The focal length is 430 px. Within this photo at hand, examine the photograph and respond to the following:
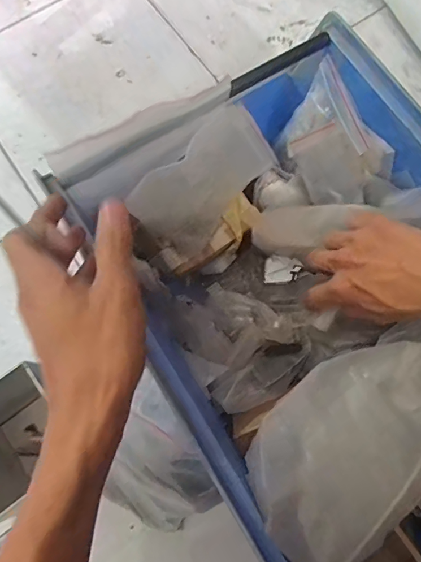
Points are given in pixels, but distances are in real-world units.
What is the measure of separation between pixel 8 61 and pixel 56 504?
2.184 feet

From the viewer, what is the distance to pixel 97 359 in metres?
0.21

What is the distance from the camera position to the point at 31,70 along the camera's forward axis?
0.65 meters

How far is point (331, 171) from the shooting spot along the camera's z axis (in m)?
0.44

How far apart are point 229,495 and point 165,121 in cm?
29.9

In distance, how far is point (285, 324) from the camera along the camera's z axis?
449mm

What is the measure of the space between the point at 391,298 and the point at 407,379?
64 mm

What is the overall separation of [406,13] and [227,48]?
25.7 cm

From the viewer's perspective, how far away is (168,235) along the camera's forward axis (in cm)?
44.2

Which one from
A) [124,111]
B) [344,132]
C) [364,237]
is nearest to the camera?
[364,237]

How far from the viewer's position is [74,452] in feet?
0.67

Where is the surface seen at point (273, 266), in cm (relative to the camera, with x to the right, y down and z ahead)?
(6.8, -1.6, 45.7)

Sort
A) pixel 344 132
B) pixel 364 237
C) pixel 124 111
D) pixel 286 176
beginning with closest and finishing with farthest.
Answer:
pixel 364 237, pixel 344 132, pixel 286 176, pixel 124 111

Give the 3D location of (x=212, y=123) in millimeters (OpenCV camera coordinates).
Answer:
(3, -148, 405)

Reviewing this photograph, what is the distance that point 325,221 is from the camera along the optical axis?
0.41 meters

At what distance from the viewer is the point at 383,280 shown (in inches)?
13.19

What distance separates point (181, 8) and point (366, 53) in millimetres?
398

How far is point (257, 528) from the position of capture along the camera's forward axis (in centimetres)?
28.4

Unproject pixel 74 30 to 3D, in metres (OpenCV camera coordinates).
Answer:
(-0.204, -0.378, 0.661)

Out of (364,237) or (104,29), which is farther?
(104,29)

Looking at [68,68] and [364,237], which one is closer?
[364,237]

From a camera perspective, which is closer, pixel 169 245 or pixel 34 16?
pixel 169 245

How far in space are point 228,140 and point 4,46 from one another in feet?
1.51
